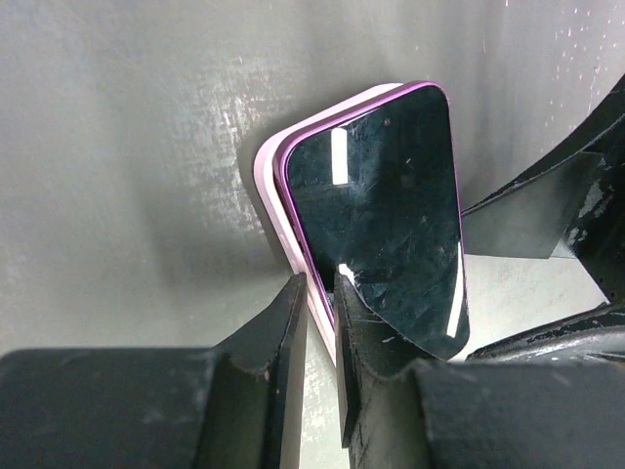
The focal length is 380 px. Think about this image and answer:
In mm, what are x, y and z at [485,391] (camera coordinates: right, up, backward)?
(14, -13, -31)

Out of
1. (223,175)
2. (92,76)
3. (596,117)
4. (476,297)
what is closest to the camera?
(92,76)

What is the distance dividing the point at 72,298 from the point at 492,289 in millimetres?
229

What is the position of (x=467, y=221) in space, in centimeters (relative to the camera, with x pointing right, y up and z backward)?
(7.4, 0.7, -18.7)

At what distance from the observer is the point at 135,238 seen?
0.390 ft

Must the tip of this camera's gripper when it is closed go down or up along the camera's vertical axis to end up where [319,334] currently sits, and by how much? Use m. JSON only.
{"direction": "down", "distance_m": 0.025}

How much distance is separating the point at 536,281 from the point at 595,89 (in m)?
0.14

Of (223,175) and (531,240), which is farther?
(531,240)

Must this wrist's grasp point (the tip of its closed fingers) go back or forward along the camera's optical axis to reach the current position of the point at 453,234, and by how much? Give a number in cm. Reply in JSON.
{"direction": "forward", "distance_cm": 2.6}

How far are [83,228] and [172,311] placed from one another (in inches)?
1.56

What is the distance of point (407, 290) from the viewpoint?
0.17 m

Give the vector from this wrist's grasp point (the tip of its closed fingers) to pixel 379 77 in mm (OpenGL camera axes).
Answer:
(24, 83, -5)

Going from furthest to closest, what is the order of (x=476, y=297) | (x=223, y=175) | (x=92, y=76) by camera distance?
(x=476, y=297) → (x=223, y=175) → (x=92, y=76)

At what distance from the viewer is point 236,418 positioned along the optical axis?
47mm

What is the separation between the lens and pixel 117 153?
110 mm

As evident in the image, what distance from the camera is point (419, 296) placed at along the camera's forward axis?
173 millimetres

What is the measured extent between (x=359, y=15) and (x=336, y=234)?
8.2cm

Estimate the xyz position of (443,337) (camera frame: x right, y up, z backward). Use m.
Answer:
(0.064, -0.052, -0.192)

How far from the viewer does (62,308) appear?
11.3cm

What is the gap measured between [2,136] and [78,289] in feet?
0.15

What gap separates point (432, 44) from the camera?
0.16m

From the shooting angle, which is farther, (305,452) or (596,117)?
(305,452)

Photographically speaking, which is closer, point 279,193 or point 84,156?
point 84,156

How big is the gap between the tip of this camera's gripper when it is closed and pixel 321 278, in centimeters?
0.6

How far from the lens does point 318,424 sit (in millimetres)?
188

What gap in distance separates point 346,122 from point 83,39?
0.08 m

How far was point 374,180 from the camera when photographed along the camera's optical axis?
0.14m
